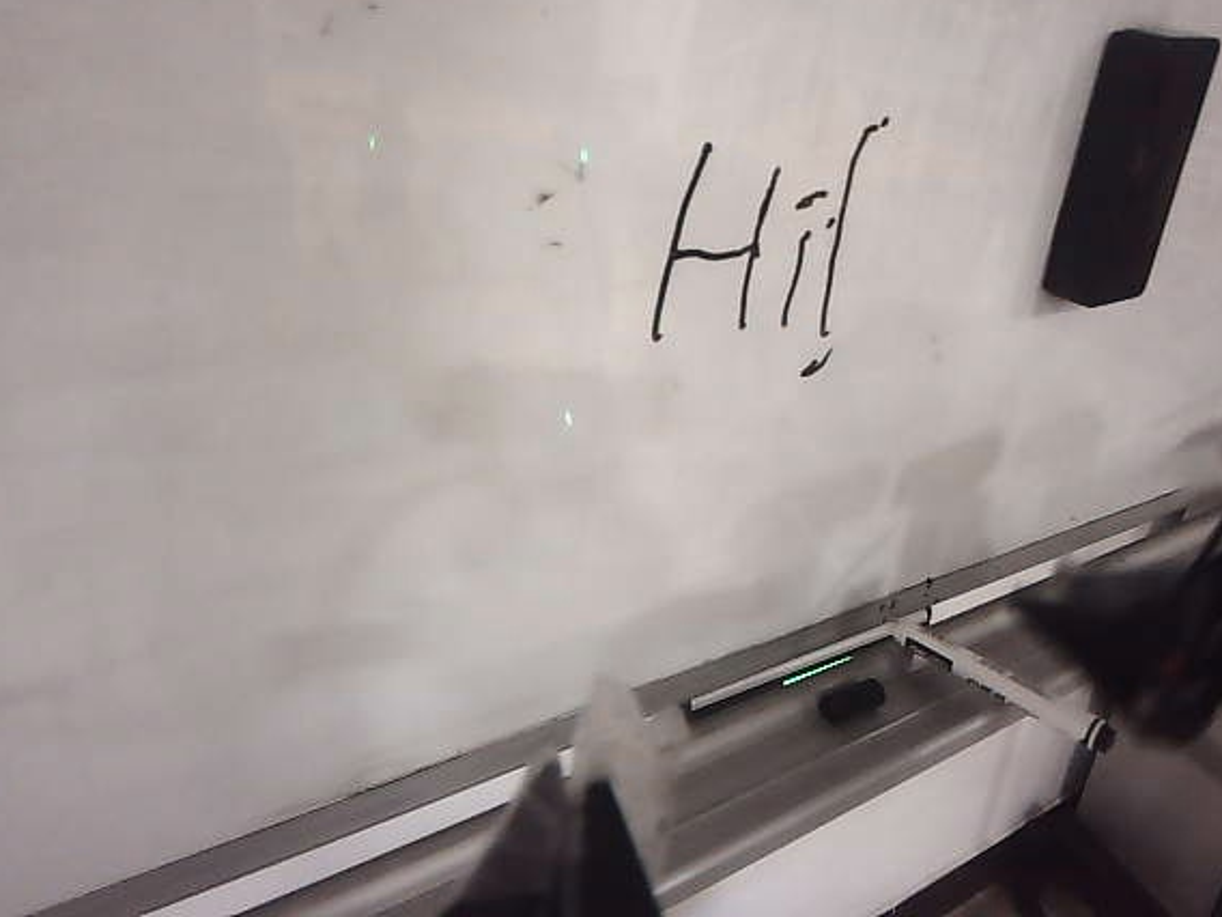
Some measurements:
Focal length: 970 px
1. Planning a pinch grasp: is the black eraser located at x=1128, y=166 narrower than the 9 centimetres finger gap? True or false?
True.
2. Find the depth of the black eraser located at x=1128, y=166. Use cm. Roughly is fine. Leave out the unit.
46
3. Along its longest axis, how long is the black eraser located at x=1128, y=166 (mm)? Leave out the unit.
127
